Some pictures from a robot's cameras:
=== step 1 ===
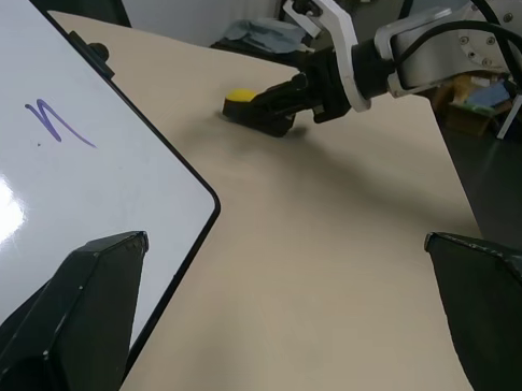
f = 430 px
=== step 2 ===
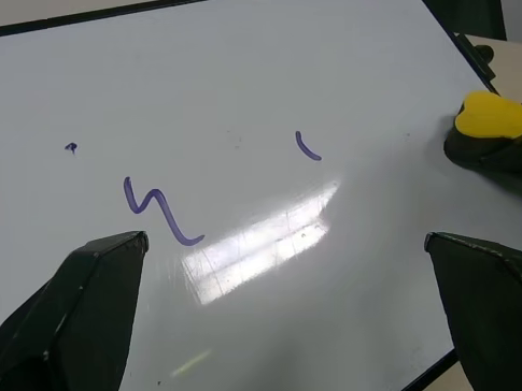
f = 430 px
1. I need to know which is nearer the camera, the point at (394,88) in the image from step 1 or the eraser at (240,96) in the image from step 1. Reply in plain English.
The nearer to the camera, of the point at (394,88) in the image from step 1 and the eraser at (240,96) in the image from step 1, is the point at (394,88) in the image from step 1.
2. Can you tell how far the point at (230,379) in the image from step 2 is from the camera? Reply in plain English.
The distance from the camera to the point at (230,379) in the image from step 2 comes out to 14.2 cm.
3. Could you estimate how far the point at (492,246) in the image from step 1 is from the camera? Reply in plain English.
The distance from the camera to the point at (492,246) in the image from step 1 is 8.1 cm.
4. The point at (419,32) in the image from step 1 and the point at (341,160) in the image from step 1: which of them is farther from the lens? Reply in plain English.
Between the point at (419,32) in the image from step 1 and the point at (341,160) in the image from step 1, the greater distance from the camera belongs to the point at (341,160) in the image from step 1.
